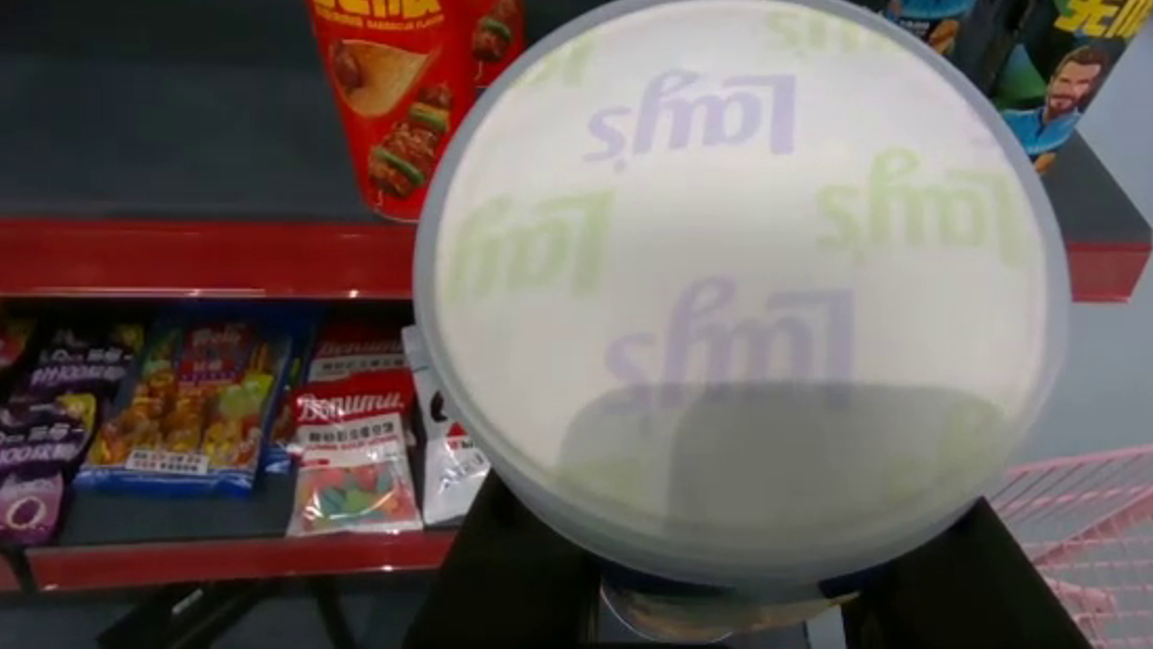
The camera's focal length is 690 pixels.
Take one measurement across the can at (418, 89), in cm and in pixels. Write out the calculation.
Real size ≈ 5.9 cm
Endpoints: (337, 98), (470, 84)
Size in pixels = √((470 − 337)² + (98 − 84)²) = 134 px
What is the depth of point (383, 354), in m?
0.769
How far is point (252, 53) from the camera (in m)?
0.450
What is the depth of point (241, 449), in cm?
68.9
